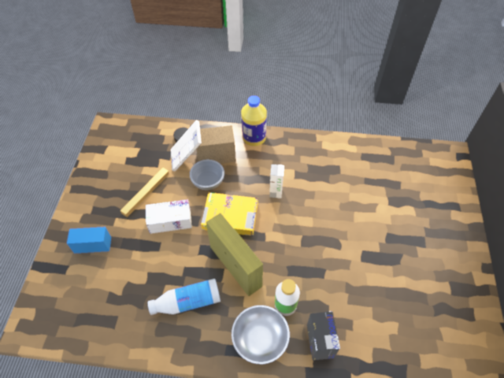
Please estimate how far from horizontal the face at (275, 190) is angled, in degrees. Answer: 90
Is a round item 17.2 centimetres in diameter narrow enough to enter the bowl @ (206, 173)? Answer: No
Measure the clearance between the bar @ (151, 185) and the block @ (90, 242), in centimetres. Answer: 6.5
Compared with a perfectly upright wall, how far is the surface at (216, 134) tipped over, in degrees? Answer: 90
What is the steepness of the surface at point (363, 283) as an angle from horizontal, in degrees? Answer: 0
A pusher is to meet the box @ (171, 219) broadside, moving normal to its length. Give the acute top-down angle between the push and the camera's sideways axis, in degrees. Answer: 82
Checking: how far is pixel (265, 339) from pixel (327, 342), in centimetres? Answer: 14.4
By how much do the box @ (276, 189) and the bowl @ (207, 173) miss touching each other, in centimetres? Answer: 12.3
